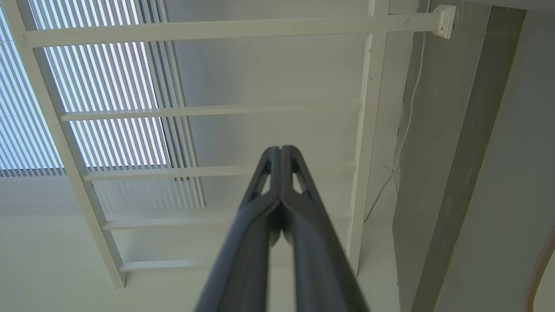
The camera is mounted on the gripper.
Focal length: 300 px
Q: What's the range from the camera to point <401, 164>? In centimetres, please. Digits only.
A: 98.7
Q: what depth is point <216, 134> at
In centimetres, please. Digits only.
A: 106.4
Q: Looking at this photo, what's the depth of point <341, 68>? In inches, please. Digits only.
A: 37.5
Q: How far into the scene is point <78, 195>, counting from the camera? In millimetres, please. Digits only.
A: 913
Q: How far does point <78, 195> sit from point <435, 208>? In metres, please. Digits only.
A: 1.020
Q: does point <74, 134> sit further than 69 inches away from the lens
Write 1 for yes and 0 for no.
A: 0
